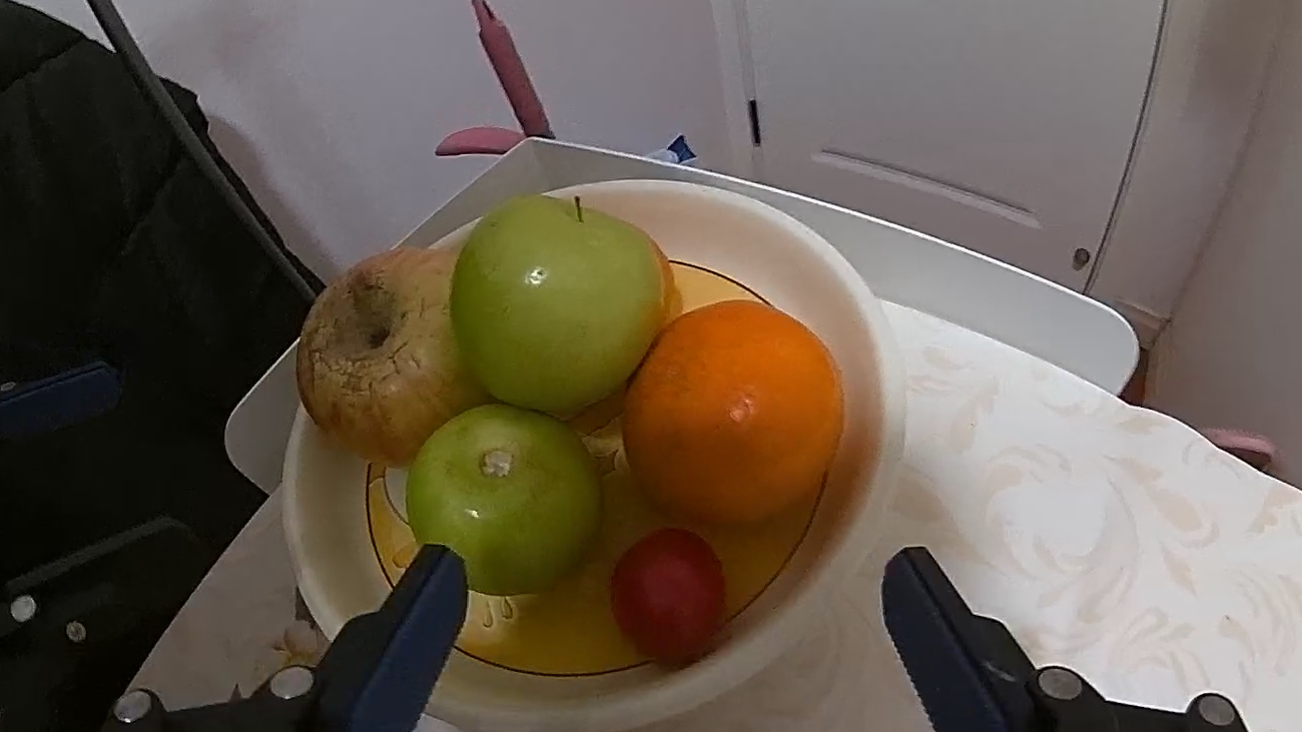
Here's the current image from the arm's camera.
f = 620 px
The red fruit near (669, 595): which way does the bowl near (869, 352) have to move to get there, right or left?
left

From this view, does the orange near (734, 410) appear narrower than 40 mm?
no

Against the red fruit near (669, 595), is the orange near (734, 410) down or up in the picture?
up

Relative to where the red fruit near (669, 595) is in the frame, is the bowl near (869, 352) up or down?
up

